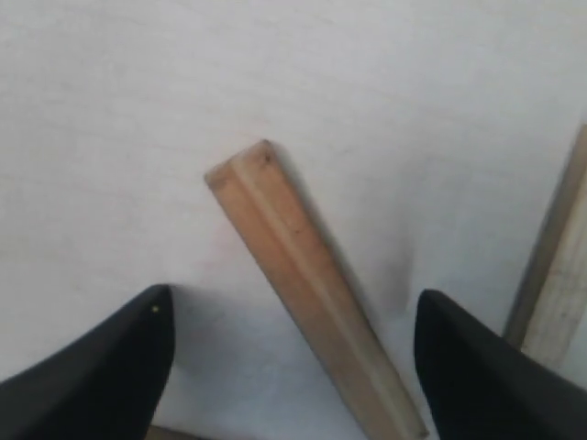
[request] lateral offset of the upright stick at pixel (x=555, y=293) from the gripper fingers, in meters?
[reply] Right by 0.083m.
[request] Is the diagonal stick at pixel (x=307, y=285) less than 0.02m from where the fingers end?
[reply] Yes.
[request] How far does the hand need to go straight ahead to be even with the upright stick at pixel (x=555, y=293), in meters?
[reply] 0.026m.
